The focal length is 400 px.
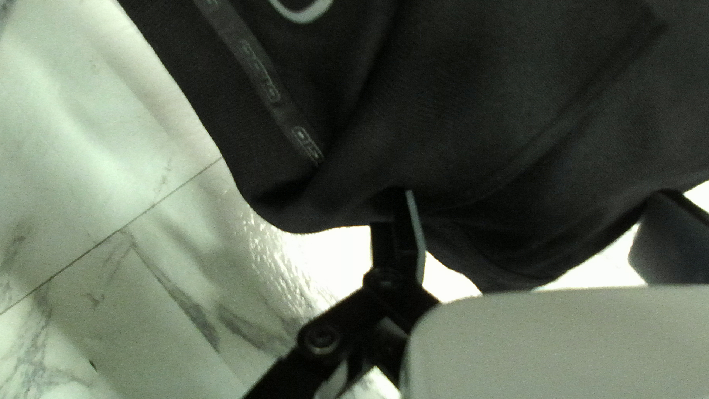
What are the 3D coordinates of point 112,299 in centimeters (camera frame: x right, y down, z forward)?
(-12.5, 4.6, 20.4)

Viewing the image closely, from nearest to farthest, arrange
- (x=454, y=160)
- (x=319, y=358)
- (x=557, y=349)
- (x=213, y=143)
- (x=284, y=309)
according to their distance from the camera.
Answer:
1. (x=557, y=349)
2. (x=319, y=358)
3. (x=454, y=160)
4. (x=213, y=143)
5. (x=284, y=309)

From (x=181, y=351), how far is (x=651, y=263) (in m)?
0.213

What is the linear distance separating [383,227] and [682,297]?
7.8 cm

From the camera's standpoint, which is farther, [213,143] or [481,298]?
[213,143]

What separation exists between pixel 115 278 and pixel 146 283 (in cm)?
1.7

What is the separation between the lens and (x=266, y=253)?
0.183 metres

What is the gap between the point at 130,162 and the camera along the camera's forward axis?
179 mm

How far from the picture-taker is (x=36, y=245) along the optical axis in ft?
0.658

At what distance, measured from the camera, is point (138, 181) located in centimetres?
18.1

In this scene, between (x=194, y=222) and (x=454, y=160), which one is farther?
(x=194, y=222)

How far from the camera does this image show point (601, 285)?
165mm

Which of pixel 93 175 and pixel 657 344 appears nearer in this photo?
pixel 657 344

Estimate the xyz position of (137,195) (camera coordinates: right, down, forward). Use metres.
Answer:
(-0.101, -0.006, 0.184)

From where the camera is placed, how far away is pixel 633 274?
162 mm

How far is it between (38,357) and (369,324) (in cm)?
23.0

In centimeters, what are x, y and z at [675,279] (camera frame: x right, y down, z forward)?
(10.1, 2.2, 12.6)

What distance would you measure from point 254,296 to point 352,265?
0.169 ft

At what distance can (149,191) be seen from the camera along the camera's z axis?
0.182m

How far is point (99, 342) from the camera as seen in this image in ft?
0.702

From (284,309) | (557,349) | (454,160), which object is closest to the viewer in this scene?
(557,349)

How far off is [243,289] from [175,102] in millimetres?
90

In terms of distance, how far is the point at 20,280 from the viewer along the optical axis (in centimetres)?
20.9
